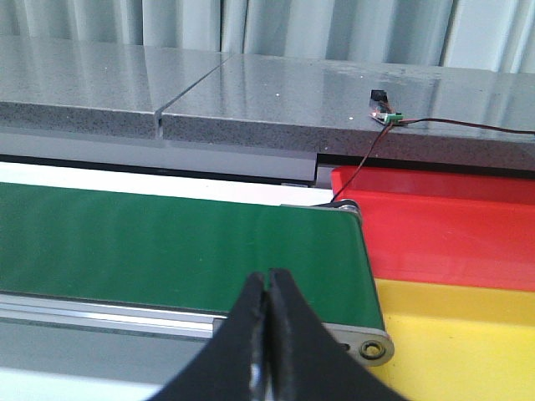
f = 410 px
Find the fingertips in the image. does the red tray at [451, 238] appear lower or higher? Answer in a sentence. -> In the image, the red tray at [451, 238] appears higher than the fingertips.
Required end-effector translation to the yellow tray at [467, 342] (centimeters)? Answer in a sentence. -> Go 16 cm right, 17 cm down and 18 cm forward.
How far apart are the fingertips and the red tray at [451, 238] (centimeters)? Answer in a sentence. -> That's about 44 cm.
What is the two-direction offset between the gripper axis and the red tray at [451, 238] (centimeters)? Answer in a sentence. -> Aligning the claw with the red tray at [451, 238] in the gripper's frame takes 22 cm right and 15 cm down.
